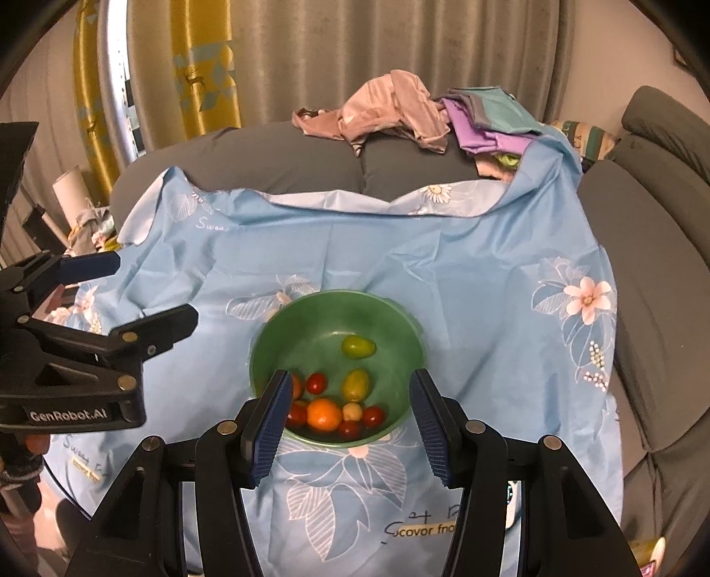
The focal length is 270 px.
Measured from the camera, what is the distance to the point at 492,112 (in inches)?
17.58

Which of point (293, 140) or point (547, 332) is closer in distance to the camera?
point (547, 332)

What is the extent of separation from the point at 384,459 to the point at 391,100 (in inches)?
26.59

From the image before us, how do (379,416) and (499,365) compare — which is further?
(499,365)

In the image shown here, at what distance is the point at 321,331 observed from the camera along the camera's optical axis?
15.75 inches

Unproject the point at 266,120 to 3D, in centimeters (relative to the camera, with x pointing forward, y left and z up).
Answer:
(81.6, 32.5, 68.3)

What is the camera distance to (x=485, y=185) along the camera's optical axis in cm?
51.0

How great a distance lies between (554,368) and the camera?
0.37 m

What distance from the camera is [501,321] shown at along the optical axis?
435 millimetres

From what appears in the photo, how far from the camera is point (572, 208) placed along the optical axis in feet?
1.47

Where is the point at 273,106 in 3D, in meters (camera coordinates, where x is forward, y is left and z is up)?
(0.781, 0.298, 0.727)

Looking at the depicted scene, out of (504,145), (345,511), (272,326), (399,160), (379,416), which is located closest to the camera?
(345,511)

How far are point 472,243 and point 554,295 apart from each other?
0.21 m

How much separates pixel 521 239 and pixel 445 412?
0.59 meters

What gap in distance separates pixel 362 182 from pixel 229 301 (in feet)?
1.32

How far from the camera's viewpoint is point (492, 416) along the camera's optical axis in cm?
33.3

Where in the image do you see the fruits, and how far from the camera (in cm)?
(325, 414), 29.9 cm

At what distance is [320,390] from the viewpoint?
0.34 m
